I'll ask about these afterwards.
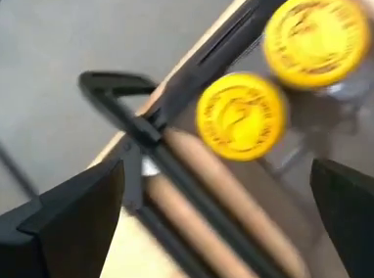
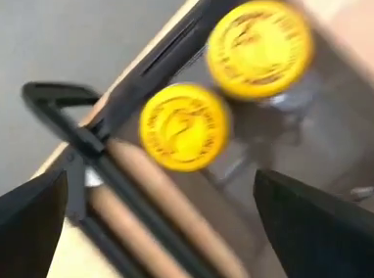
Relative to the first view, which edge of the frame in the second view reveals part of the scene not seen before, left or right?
Right.
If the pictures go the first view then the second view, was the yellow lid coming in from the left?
No.
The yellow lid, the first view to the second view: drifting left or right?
Left.
